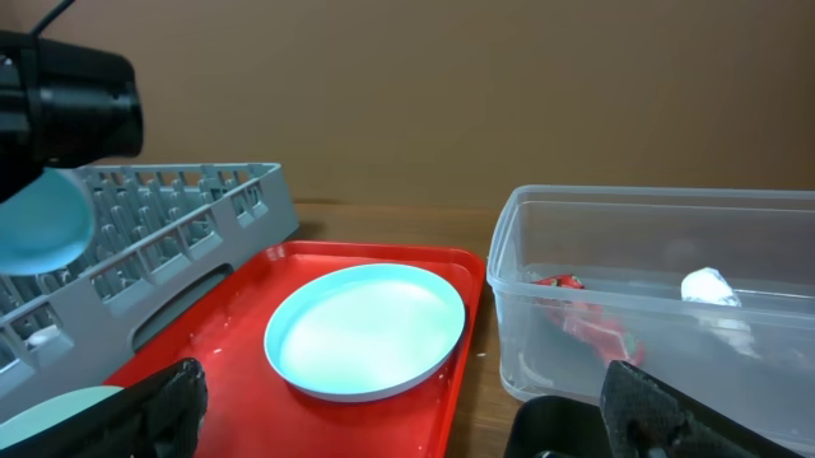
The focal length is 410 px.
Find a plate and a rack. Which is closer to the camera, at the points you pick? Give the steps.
Plate: pixel (366, 327), depth ≈ 39.9 cm
Rack: pixel (178, 235), depth ≈ 44.3 cm
Depths: 39.9 < 44.3
Closer: plate
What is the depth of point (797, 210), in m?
0.336
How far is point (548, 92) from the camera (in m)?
0.525
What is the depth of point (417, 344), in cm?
37.0
